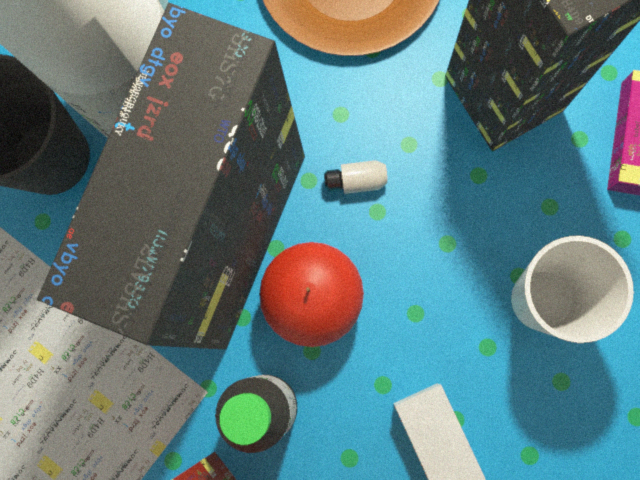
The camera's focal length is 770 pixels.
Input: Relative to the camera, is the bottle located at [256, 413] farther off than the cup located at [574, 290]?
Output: no
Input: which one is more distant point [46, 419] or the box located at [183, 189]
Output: point [46, 419]
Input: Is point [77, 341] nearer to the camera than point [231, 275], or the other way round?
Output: point [231, 275]
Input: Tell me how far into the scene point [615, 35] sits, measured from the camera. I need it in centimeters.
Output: around 44.2 cm
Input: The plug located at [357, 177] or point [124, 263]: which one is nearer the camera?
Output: point [124, 263]
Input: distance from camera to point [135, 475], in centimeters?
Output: around 57.8 cm
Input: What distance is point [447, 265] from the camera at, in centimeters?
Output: around 59.1 cm
